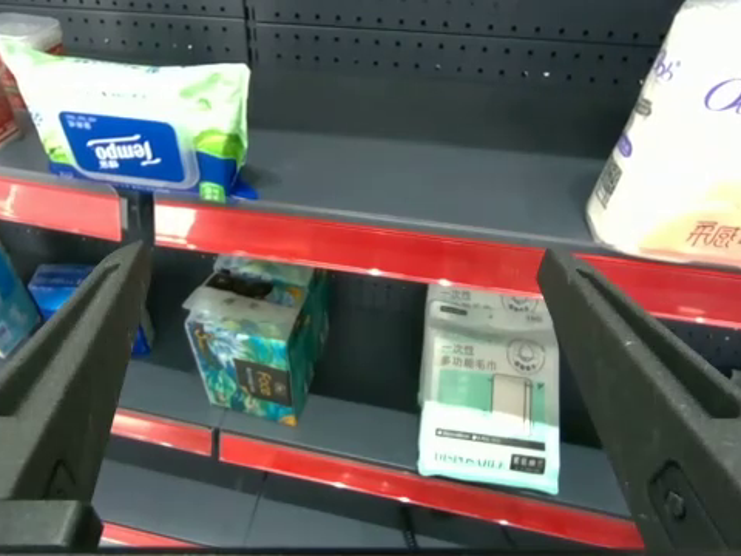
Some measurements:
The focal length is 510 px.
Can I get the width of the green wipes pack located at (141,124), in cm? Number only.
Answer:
9
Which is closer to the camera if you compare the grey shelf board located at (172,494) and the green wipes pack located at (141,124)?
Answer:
green wipes pack
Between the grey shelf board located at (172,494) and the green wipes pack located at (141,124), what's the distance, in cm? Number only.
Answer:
76
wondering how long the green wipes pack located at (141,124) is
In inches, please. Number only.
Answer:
6
